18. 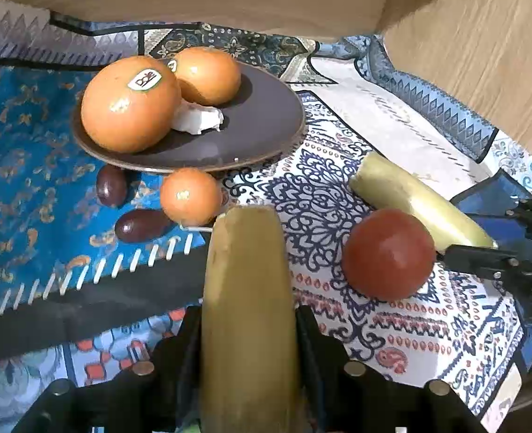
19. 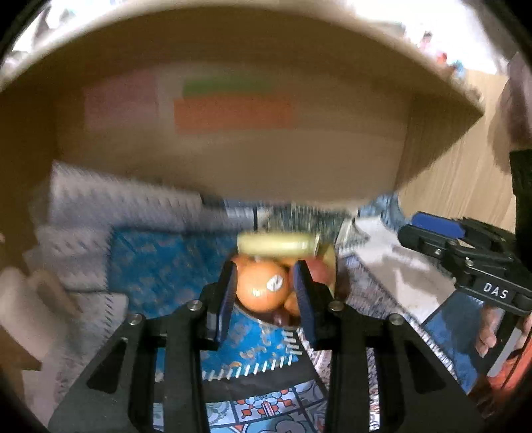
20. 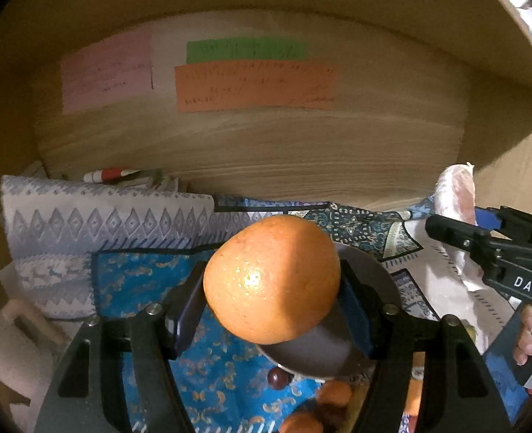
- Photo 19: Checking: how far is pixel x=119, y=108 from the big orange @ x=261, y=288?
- The distance of pixel x=119, y=108 from the big orange @ x=261, y=288 is about 351 millimeters.
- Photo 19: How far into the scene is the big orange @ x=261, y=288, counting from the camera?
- The big orange @ x=261, y=288 is at a depth of 220 millimeters.
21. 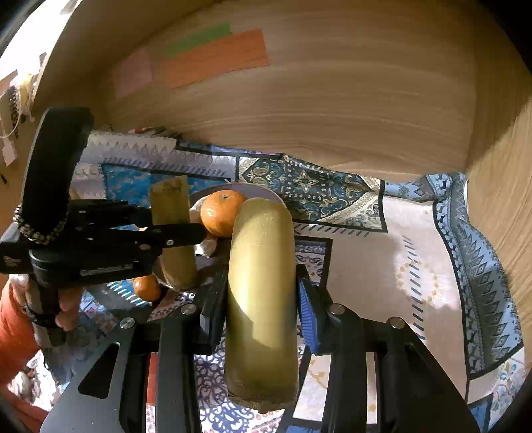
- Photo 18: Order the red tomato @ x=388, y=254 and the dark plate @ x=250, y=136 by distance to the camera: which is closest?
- Of the two, the red tomato @ x=388, y=254 and the dark plate @ x=250, y=136, the one nearest the camera is the red tomato.
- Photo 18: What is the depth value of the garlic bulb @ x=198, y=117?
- The estimated depth of the garlic bulb @ x=198, y=117 from the camera is 199 millimeters.
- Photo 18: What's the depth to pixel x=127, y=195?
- From the look of it, pixel x=127, y=195 is 165 millimeters from the camera.
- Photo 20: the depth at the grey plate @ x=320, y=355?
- The estimated depth of the grey plate @ x=320, y=355 from the camera is 197 millimeters.
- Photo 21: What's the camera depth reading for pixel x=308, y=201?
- Measured from the camera, pixel x=308, y=201 is 302 millimeters away.
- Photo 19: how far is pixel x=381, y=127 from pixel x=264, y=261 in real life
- The straight-line distance between pixel x=264, y=261 and pixel x=381, y=127 is 383 millimeters.
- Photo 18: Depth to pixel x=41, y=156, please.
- From where the picture was taken, pixel x=41, y=156 is about 165 millimeters away.
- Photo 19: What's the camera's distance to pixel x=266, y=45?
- Seen from the camera, pixel x=266, y=45 lies at a depth of 250 millimeters.
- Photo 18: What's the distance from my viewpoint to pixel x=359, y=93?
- The camera sees pixel x=359, y=93 at a depth of 335 millimeters.
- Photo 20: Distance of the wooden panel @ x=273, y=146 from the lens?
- The distance between the camera and the wooden panel @ x=273, y=146 comes out to 285 millimeters.
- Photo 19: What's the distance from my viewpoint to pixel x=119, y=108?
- Pixel x=119, y=108 appears at a camera distance of 237 millimeters.
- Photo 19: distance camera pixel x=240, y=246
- The picture puts pixel x=240, y=246 at a depth of 280 millimeters.
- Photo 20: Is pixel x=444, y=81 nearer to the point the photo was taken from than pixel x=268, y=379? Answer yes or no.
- no
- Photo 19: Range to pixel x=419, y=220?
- The range from the camera to pixel x=419, y=220 is 160 millimeters.
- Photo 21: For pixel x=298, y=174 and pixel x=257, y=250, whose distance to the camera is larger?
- Out of pixel x=298, y=174 and pixel x=257, y=250, the one further from the camera is pixel x=298, y=174.
